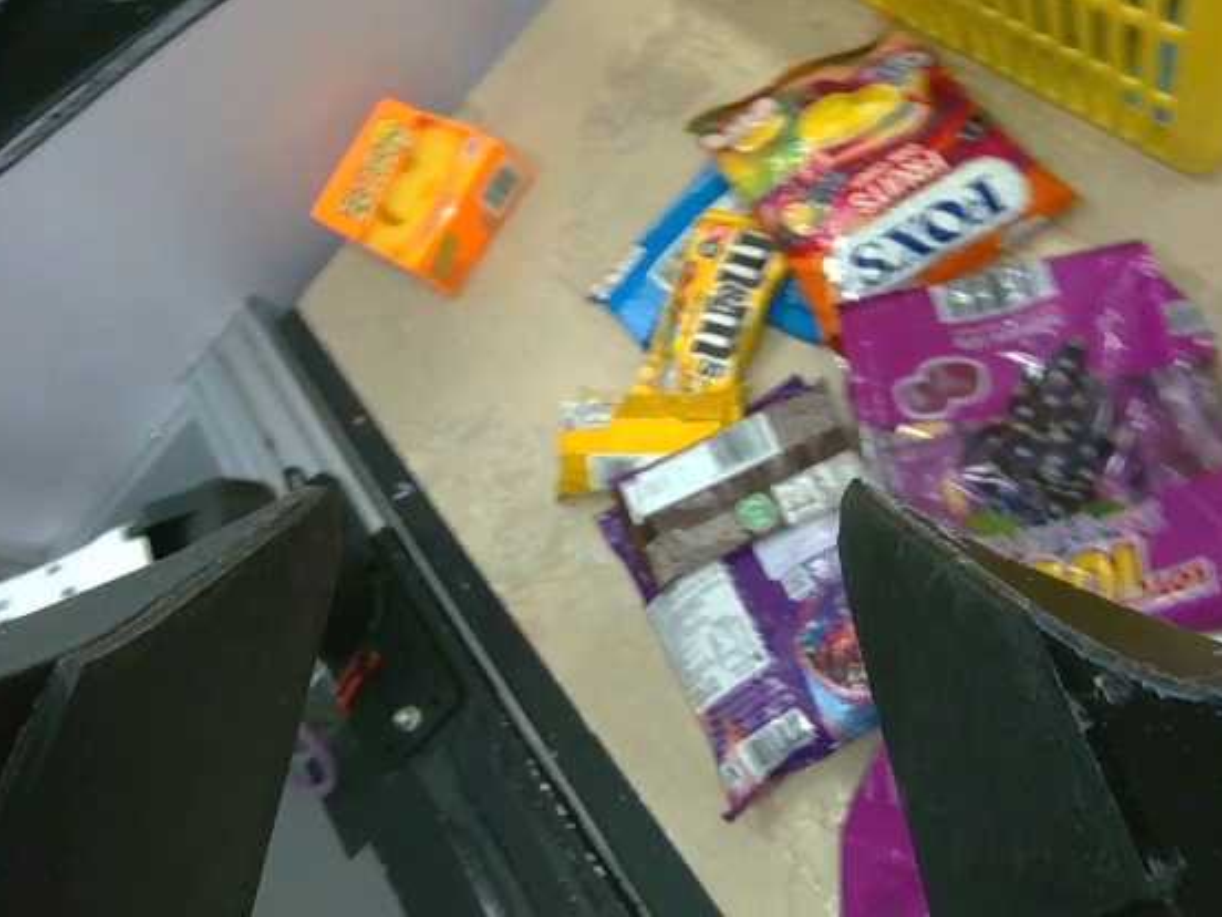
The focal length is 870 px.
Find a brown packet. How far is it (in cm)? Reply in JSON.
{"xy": [780, 468], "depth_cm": 40.3}
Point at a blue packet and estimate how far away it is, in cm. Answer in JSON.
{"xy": [636, 286], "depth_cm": 49.7}
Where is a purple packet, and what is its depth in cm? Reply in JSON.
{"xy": [756, 630], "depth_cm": 39.4}
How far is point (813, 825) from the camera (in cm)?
38.7
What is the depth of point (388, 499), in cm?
58.6
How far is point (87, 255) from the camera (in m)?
0.607
